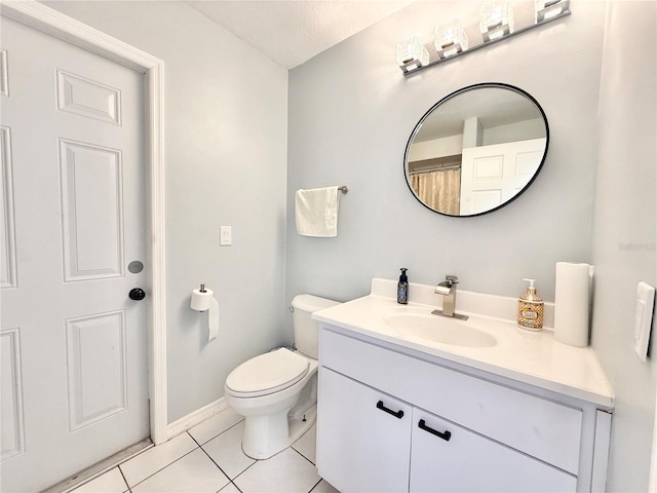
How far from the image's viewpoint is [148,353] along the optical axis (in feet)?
4.53

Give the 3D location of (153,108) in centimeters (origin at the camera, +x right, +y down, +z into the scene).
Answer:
(-85, -67, 127)

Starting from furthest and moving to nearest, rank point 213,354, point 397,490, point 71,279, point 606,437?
point 213,354, point 71,279, point 397,490, point 606,437

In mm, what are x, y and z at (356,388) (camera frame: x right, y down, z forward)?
(109, 551, 1015)

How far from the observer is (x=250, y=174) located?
172 cm

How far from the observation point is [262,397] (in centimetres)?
122

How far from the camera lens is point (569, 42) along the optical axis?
0.99 metres

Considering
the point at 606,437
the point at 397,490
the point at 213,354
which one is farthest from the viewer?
the point at 213,354

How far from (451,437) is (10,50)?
2037 mm

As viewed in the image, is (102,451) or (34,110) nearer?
(34,110)

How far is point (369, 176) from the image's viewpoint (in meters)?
1.52

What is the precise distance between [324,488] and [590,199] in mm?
1612

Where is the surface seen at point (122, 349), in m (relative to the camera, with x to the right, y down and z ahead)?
(-1.03, 0.51, 1.31)

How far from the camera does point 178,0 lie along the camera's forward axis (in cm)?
133

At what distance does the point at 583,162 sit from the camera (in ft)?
3.20

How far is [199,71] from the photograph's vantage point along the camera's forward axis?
1442mm

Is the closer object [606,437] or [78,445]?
[606,437]

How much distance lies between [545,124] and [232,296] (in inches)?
70.4

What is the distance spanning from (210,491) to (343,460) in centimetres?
62

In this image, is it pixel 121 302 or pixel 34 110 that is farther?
pixel 121 302

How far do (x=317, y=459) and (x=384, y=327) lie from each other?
69 centimetres

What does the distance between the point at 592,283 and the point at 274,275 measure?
1661 mm

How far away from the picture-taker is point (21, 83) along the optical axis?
99 cm
